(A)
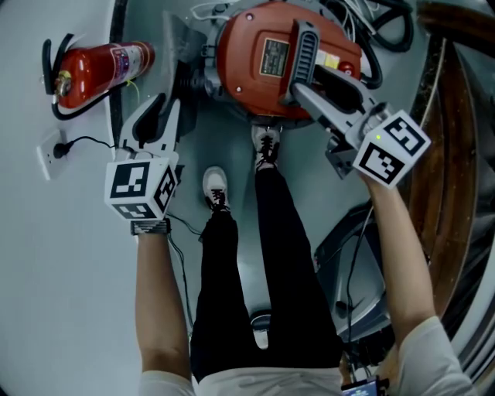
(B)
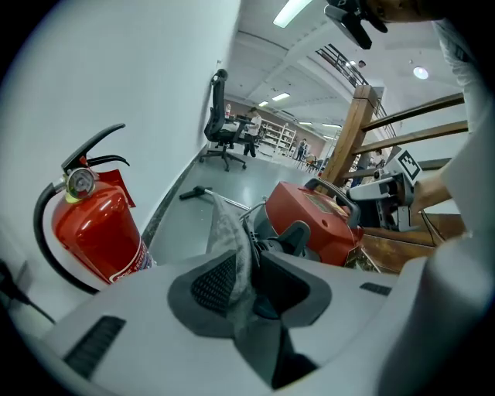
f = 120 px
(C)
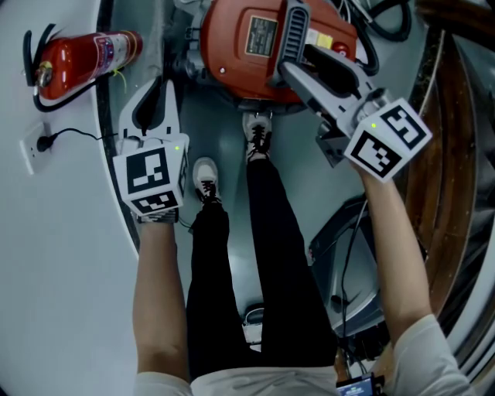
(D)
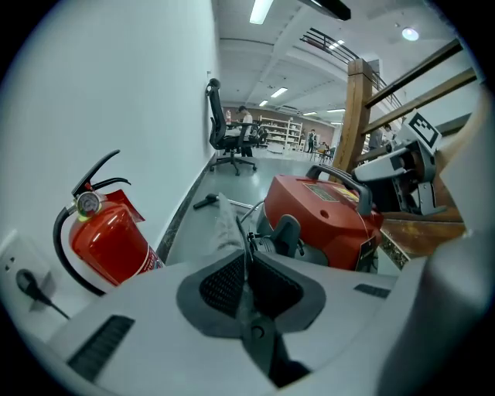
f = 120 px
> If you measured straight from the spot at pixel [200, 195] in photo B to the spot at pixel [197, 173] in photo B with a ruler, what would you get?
about 427 mm
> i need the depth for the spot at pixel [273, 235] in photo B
about 192 mm
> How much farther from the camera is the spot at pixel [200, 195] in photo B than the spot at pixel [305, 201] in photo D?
667 mm
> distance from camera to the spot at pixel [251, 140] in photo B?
about 1410 mm
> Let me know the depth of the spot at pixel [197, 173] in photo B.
about 1129 mm
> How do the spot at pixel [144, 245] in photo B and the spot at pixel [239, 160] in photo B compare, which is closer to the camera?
the spot at pixel [144, 245] in photo B
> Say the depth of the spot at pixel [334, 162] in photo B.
about 830 mm
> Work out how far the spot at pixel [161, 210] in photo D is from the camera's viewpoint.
about 464 mm
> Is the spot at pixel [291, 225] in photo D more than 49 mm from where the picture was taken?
yep
